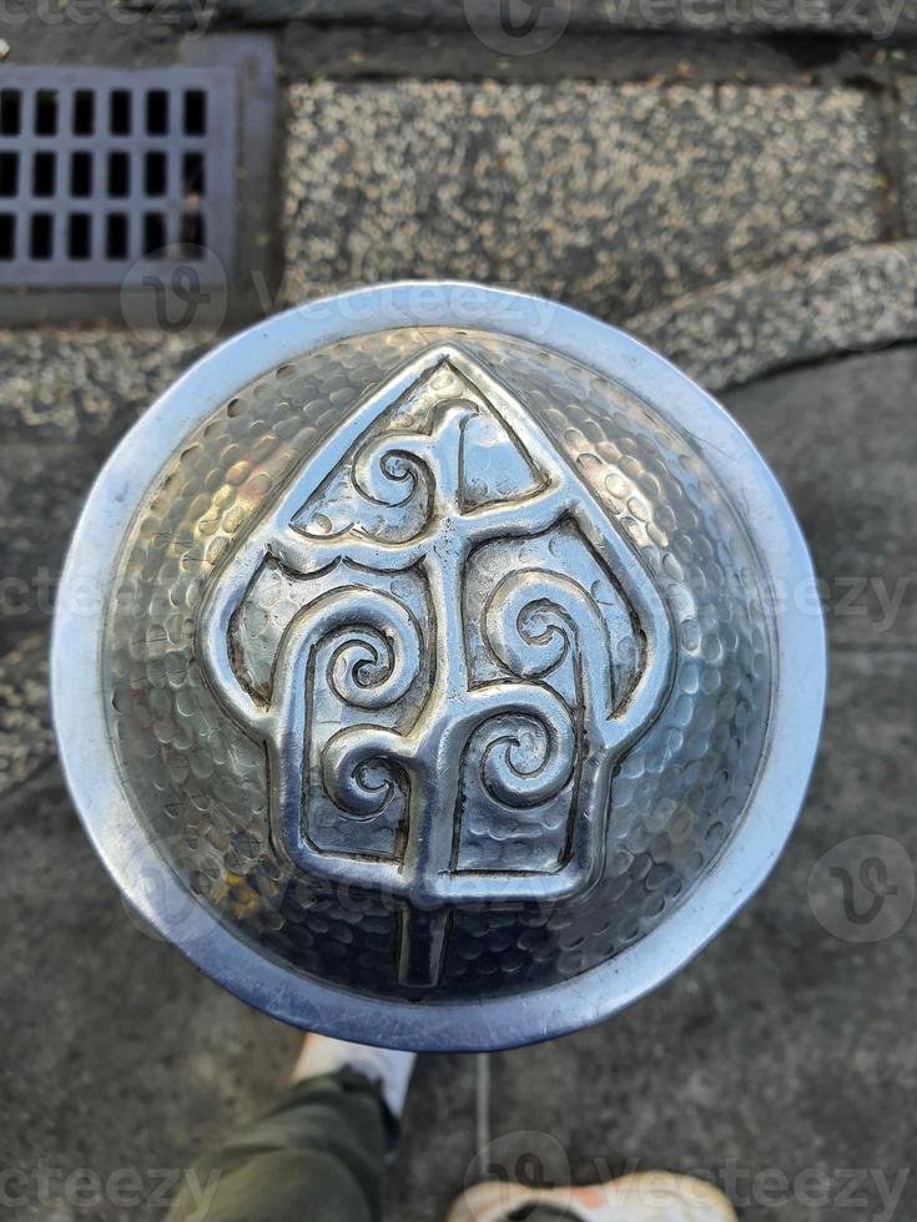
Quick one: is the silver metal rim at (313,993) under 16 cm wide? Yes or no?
no
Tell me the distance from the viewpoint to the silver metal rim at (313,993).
around 15.2 in
